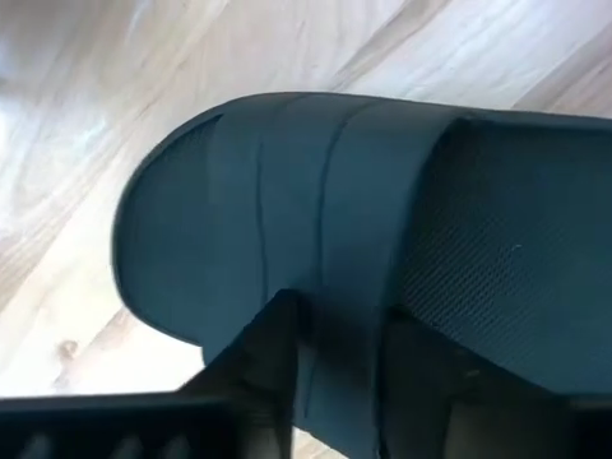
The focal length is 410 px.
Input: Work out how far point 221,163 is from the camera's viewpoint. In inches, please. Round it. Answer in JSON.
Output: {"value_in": 5}
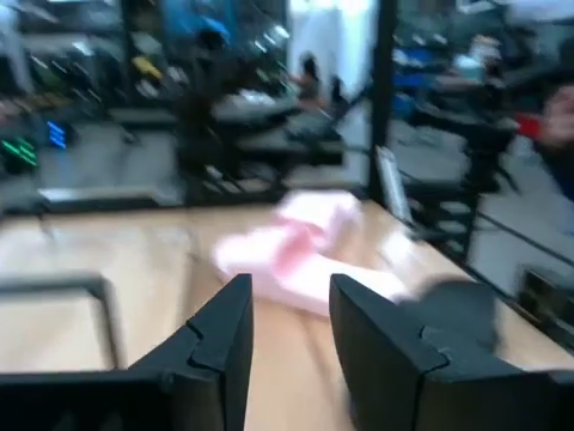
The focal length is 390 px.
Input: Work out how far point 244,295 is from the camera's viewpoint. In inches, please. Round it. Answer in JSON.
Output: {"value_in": 3}
